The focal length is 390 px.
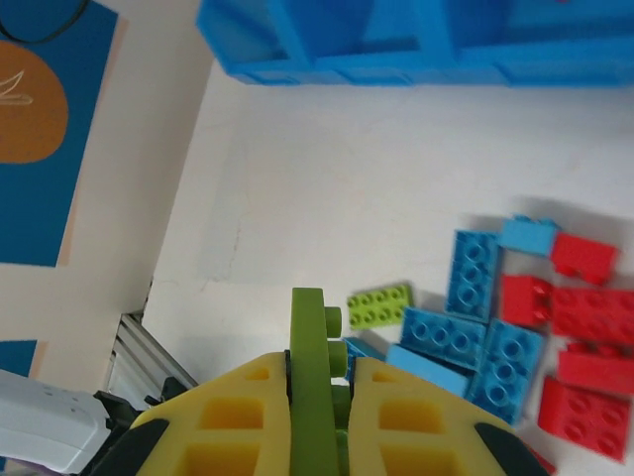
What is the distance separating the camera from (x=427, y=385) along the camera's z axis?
7.7 cm

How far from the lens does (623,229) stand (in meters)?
0.246

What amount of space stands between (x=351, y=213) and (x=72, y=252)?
0.496m

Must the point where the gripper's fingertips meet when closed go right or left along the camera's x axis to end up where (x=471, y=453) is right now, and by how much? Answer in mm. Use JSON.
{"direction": "right", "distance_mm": 22}

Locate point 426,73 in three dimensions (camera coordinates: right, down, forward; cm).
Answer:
(9.0, -13.2, 31.2)

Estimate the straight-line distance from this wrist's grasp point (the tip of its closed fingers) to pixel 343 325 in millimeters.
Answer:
294

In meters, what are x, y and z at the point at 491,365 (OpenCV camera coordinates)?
(0.122, 0.088, 0.268)

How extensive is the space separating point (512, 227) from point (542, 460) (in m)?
0.236

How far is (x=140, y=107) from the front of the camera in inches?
25.81

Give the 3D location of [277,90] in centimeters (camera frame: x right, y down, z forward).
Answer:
(-4.9, -19.3, 50.9)

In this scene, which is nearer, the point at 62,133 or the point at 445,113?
the point at 445,113

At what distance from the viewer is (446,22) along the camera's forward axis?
266 millimetres

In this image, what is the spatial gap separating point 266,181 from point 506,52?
1.008 feet

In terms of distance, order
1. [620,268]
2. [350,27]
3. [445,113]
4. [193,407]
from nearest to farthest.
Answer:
[193,407], [620,268], [445,113], [350,27]

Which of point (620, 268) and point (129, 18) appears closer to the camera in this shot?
point (620, 268)

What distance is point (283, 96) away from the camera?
1.639ft

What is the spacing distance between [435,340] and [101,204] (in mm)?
585

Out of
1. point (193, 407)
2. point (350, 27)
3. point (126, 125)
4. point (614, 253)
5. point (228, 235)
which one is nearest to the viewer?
point (193, 407)

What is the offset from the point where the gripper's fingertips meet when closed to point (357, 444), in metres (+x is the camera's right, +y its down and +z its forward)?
(0.005, -0.001, -0.032)

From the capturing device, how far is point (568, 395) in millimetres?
238

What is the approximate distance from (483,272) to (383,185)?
0.434 feet

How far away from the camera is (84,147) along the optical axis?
60.9 cm

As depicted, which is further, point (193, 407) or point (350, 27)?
point (350, 27)

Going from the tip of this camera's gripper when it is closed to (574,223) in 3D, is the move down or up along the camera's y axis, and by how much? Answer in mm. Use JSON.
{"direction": "up", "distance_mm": 44}

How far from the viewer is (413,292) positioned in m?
0.337

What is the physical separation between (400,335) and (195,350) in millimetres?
339

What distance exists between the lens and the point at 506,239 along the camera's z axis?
0.863 ft
